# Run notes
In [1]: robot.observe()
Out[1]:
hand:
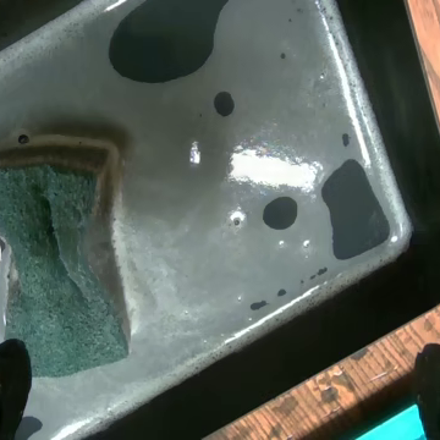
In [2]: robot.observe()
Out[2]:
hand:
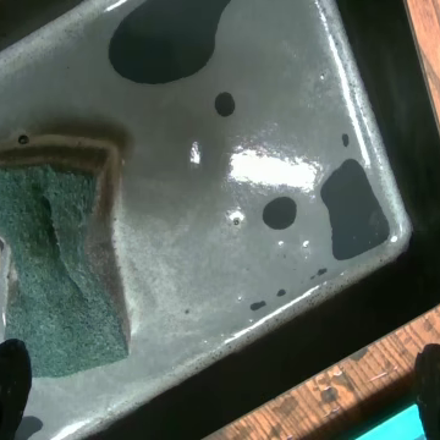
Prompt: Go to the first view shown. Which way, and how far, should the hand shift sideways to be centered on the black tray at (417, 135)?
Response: 3 inches to the right

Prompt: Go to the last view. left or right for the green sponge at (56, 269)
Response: Left

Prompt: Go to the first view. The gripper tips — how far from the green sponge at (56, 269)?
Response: Roughly 3 inches

